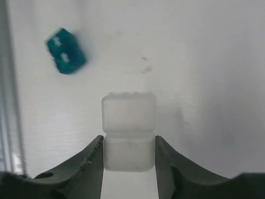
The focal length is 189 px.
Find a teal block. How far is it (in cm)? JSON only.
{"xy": [66, 51], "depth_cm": 26.7}
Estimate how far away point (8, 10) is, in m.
0.337
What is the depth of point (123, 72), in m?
0.262
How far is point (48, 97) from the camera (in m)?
0.307
